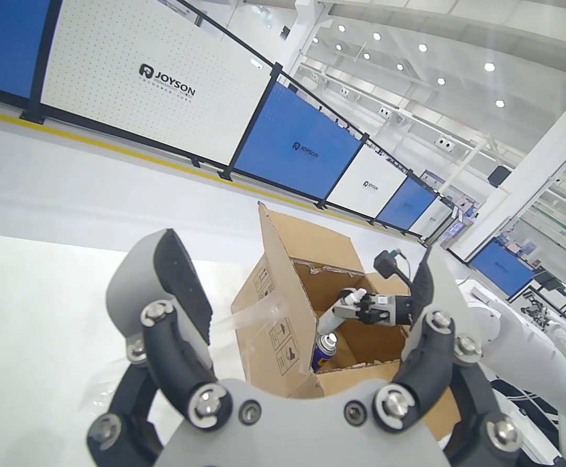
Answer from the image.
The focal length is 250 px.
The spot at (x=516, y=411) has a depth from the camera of 130 centimetres.
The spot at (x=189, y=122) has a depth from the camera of 221 centimetres.
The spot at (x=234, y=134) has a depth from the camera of 244 centimetres.
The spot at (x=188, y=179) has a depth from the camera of 223 centimetres.
